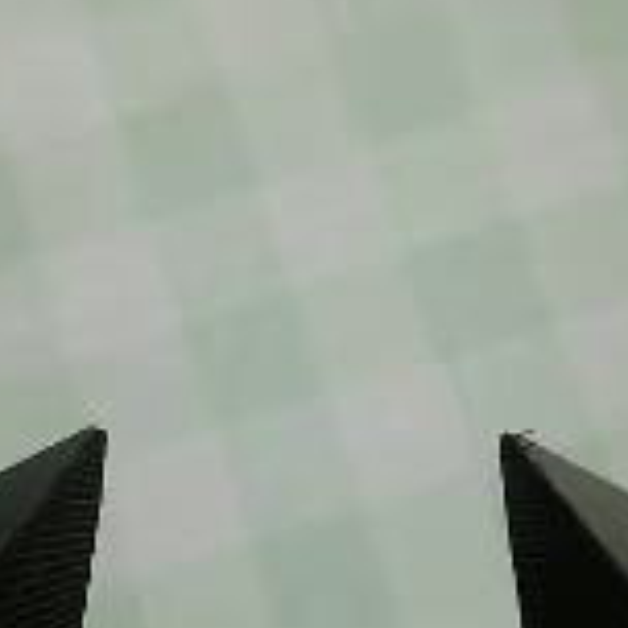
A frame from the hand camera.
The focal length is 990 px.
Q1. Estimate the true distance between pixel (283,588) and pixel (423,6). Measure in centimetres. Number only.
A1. 20.2

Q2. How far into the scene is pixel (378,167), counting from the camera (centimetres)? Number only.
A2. 33.6

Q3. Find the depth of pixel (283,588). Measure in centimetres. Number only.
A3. 31.9

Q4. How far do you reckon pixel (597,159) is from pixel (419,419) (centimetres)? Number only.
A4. 10.5

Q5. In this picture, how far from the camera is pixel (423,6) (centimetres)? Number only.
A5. 34.2

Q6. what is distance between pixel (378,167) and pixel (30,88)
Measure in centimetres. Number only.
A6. 12.5

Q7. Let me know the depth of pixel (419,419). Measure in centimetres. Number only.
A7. 32.4

